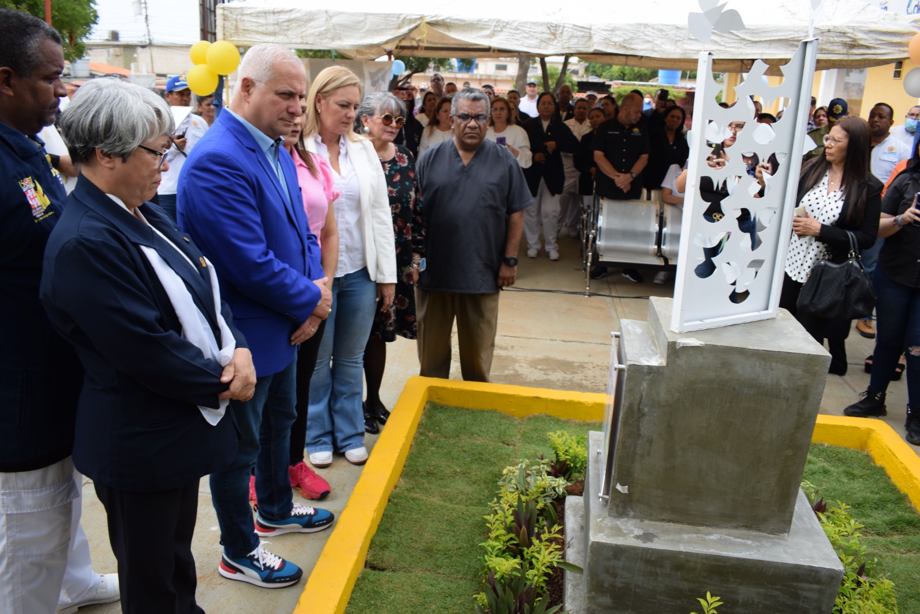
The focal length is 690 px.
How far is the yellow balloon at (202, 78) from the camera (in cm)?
578.5
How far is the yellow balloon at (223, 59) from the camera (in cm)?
555.9
